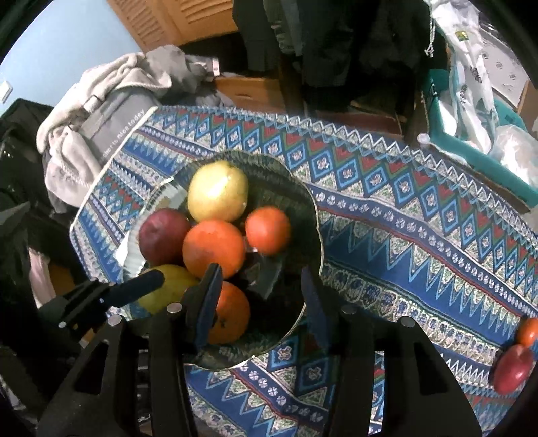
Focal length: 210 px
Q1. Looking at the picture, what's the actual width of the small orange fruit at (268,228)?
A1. About 4 cm across.

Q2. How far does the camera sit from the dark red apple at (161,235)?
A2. It's about 21 cm away.

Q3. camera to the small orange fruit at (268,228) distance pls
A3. Approximately 19 cm.

